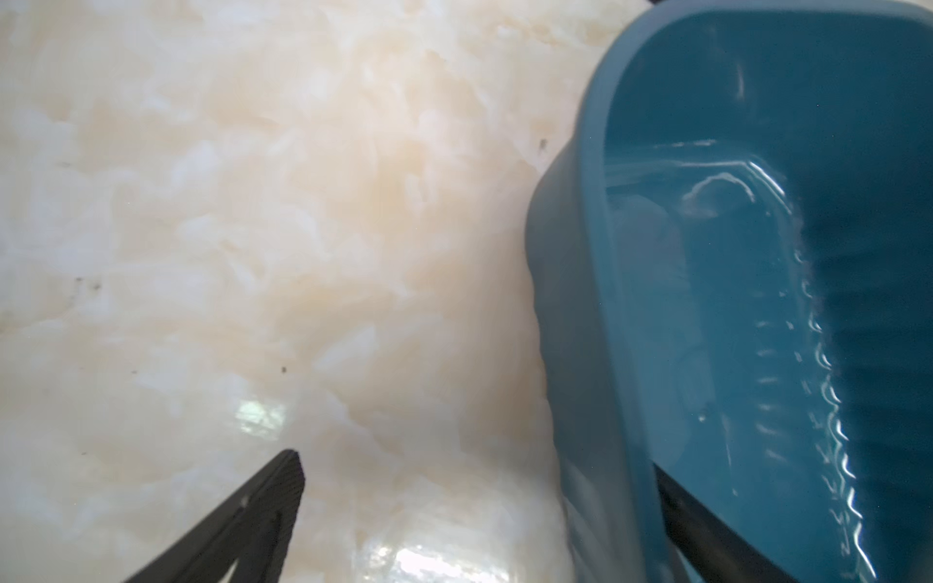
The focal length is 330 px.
**Relative to the gripper, how far over to the left or right is the empty blue storage box @ x=808, y=251?**
About 16.0cm right, I think.

**Guess how far the empty blue storage box @ x=808, y=251 is from the lens.**
I'd say 15.1cm.

